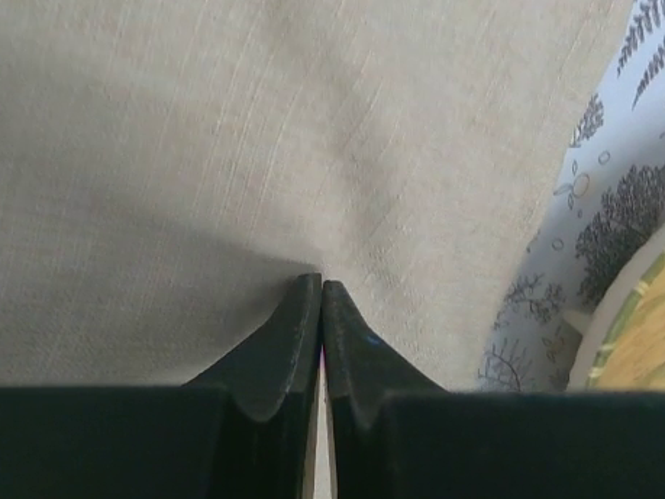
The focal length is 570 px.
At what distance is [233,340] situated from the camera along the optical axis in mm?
144

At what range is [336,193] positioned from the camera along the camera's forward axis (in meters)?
0.143

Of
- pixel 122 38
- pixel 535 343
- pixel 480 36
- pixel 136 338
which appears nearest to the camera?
pixel 122 38

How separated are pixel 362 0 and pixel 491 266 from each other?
0.100m

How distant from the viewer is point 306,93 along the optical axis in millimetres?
128

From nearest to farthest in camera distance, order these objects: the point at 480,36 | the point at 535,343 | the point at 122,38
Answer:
the point at 122,38, the point at 480,36, the point at 535,343

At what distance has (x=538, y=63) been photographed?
16.6cm

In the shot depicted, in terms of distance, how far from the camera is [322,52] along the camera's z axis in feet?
0.415

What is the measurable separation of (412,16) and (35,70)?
86mm

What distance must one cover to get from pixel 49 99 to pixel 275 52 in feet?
0.152

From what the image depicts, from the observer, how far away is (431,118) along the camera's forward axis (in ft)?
0.497

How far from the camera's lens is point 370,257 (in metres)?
0.158

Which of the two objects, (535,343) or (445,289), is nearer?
(445,289)

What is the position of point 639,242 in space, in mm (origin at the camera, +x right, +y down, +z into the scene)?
(130, -3, 241)

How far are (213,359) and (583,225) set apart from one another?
0.146 meters

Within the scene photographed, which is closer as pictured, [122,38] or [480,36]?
[122,38]

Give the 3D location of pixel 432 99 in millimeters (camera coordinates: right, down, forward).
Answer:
(26, -40, 149)

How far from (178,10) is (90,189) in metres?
0.039

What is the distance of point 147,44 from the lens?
0.347 ft

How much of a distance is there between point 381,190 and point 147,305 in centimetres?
6.6

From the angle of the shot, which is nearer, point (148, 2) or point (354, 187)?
point (148, 2)

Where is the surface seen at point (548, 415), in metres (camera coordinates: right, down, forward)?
(0.013, 0.010, 0.034)

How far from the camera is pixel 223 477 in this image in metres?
0.035
